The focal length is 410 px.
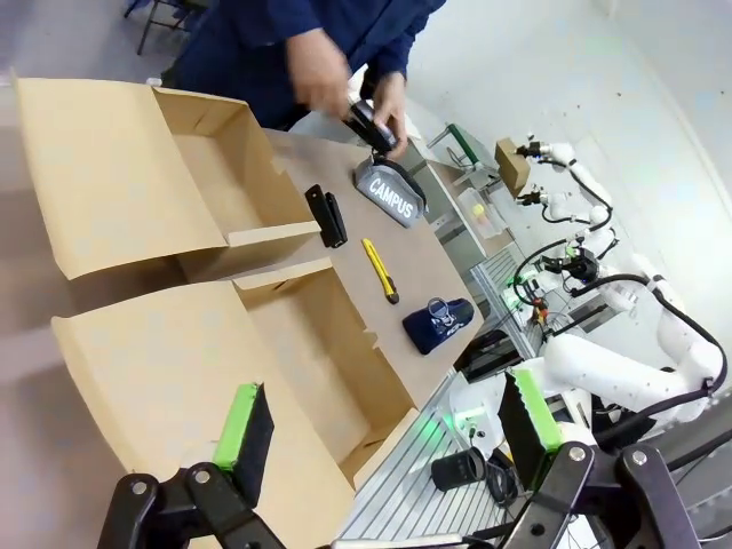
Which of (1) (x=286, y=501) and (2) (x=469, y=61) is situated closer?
(1) (x=286, y=501)

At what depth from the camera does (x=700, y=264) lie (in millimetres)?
2679

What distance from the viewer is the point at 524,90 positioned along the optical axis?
10.249ft

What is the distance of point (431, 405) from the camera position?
97.8 centimetres

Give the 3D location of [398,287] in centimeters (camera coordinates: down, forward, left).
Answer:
(1.4, 84.7, -6.7)

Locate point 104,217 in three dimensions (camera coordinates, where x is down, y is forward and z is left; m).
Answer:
(-0.053, 0.300, 0.220)

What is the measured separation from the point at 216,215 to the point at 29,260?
0.28m

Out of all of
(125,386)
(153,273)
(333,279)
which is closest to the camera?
(125,386)

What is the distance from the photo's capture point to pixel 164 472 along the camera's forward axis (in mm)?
218

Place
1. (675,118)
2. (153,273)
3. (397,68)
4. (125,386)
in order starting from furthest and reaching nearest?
(675,118), (397,68), (153,273), (125,386)

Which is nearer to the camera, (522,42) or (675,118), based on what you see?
(675,118)

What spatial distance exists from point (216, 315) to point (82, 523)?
0.22m

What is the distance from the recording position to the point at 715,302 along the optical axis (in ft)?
8.71

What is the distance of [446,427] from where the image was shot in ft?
3.21

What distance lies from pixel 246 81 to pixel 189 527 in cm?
78.7

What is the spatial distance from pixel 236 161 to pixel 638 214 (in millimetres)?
3365

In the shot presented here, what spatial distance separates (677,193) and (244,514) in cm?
376.1

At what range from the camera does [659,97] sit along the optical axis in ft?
8.51

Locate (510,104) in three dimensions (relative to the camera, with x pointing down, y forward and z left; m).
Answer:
(-1.515, 3.212, -1.249)

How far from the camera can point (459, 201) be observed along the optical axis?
6.707 ft

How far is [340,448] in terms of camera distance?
508mm

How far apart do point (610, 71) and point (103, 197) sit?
3.74m

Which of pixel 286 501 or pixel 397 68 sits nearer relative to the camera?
pixel 286 501
